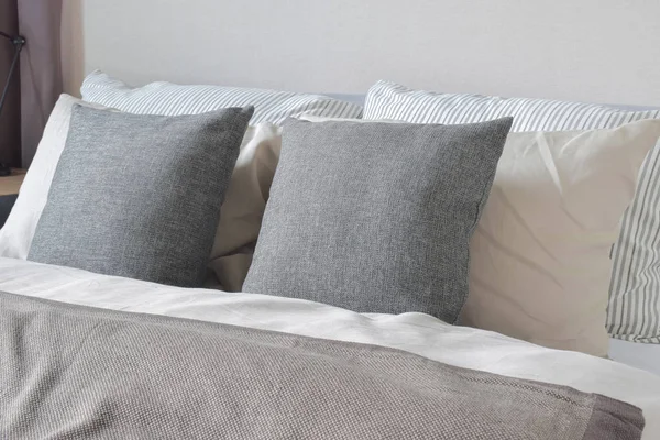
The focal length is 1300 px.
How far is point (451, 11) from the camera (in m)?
3.11
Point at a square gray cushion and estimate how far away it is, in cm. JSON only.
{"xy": [375, 215], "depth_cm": 237.0}
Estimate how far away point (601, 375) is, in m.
2.07
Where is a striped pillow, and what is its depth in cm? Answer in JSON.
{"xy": [210, 99], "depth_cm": 309.2}
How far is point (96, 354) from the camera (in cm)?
197.3
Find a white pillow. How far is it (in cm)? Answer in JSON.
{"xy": [552, 232], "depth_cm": 243.1}
